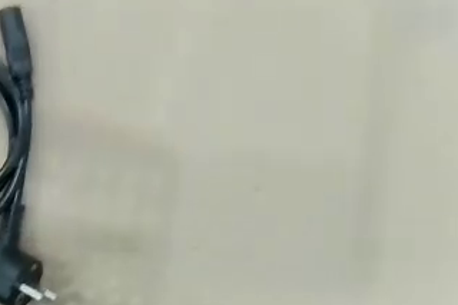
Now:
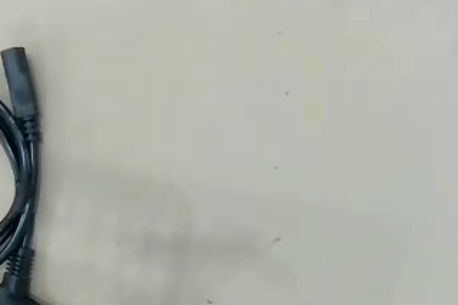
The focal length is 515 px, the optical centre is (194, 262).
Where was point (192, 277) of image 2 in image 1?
[179, 228]
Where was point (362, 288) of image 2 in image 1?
[331, 237]
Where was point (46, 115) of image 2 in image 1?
[37, 73]
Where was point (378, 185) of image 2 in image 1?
[344, 146]
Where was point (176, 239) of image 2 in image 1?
[165, 193]
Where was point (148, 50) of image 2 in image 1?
[139, 18]
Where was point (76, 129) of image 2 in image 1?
[69, 89]
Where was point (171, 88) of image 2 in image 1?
[161, 53]
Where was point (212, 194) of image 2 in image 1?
[198, 151]
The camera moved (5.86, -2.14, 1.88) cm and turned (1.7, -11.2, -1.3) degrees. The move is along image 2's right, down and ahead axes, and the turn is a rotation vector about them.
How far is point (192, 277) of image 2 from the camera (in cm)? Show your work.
In image 1: (179, 228)
Lens distortion: small
With the camera's turn undone = (179, 228) rotated by (-1.7, 11.2, 1.3) degrees = (281, 244)
Disparity in x = 281 - 192 = 89 px
Pixels from centre = 281 - 194 = 87 px
Depth = (focal length · move right - pixels from centre · move ahead) / disparity = (515 · 5.86 - 87 · 1.88) / 89 = (3017.9 - 163.56) / 89 = 2854.34 / 89 = 32.1 cm
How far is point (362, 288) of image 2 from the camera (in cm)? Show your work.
In image 1: (331, 237)
Lens distortion: too large to triangulate
Estimated depth ≈ 31.3 cm
